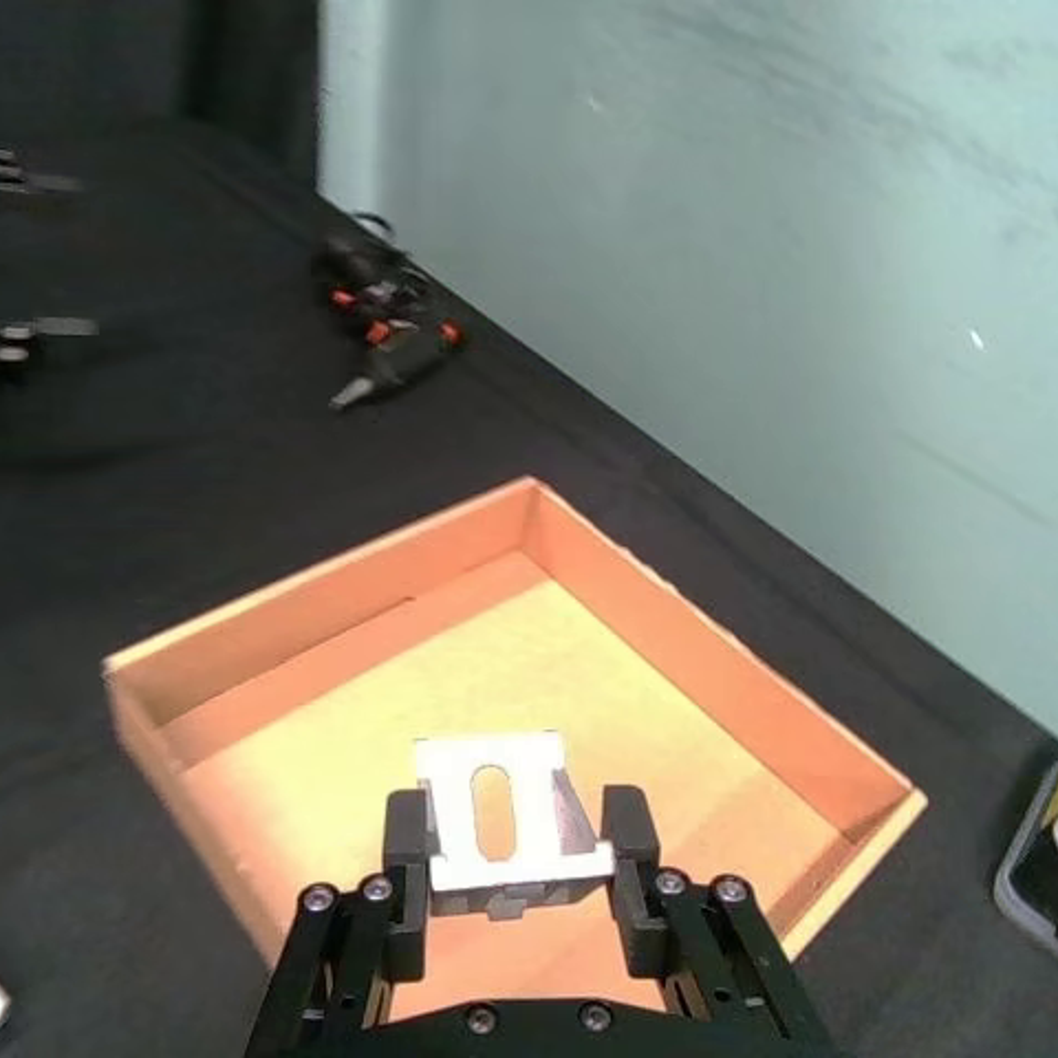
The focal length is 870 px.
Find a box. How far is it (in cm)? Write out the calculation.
Location: (272, 715)
Opposite edges: (118, 722), (828, 716)
Span in pixels = √((828 − 118)² + (722 − 716)²) = 710 px
Real span ≈ 25.4 cm
Depth = focal length × real span ÷ span in pixels = 870 × 25.4 ÷ 710 = 31.1 cm
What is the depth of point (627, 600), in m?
0.373
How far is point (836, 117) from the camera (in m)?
0.631
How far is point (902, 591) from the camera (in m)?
0.706
